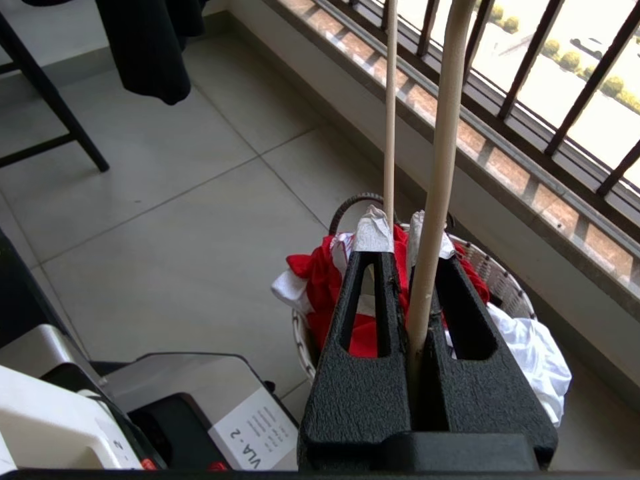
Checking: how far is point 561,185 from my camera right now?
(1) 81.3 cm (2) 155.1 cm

(1)

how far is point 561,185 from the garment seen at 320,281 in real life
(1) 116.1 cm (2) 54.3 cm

(2)

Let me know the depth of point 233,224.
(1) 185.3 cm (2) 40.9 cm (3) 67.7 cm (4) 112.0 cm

(4)

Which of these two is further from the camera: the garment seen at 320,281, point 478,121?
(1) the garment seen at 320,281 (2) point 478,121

(2)

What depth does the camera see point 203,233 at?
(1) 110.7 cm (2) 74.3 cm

(1)

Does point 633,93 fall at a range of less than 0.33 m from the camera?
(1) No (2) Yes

(1)

